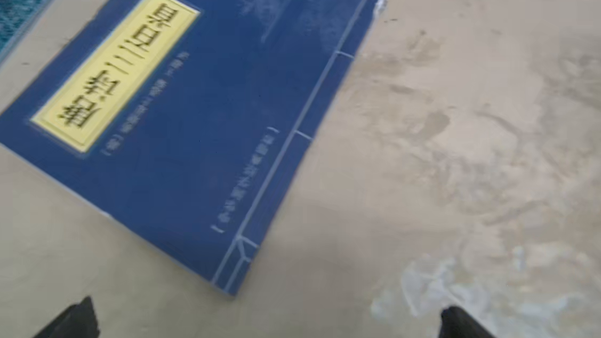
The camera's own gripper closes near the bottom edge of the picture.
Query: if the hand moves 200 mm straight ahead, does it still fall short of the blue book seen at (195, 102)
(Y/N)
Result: N
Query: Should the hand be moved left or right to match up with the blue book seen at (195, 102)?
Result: The blue book seen at (195, 102)? left.
